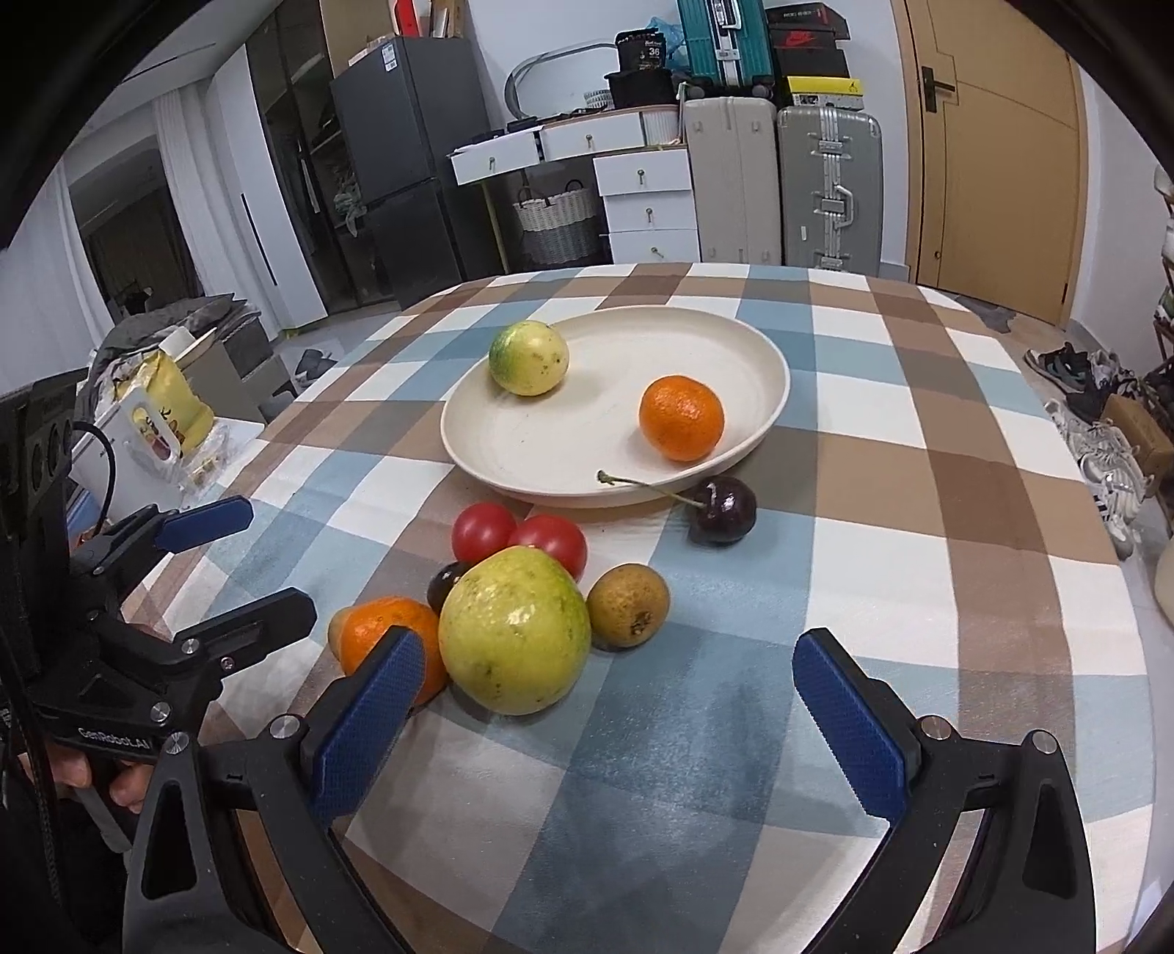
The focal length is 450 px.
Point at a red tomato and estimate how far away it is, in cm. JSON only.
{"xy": [544, 531], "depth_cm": 16.8}
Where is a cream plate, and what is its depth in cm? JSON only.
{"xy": [544, 448], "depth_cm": 24.3}
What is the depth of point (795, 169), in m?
1.11
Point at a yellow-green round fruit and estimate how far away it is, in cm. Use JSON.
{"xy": [515, 627], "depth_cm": 11.8}
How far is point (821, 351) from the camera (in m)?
0.29
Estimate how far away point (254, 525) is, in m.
0.26
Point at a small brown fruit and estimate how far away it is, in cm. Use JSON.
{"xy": [629, 597], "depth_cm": 14.7}
